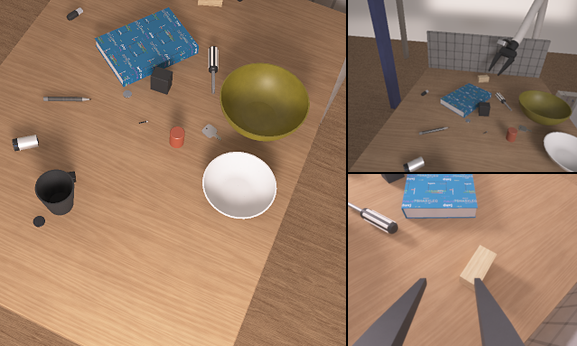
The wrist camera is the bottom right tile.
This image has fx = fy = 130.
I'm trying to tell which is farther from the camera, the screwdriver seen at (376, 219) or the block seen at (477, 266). Between the screwdriver seen at (376, 219) and the block seen at (477, 266), the one lying at greater depth is the screwdriver.
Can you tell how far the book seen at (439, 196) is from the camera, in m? Relative to the camera, the book seen at (439, 196) sits at a depth of 0.243 m.
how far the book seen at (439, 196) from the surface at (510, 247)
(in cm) The straight-line distance between the book seen at (439, 196) and the surface at (510, 247) is 16.4 cm.
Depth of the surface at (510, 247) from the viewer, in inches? The distance between the lens and the surface at (510, 247) is 9.3 in.
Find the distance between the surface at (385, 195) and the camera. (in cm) In camera coordinates, the surface at (385, 195) has a depth of 27.2 cm.
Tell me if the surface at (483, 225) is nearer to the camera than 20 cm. No
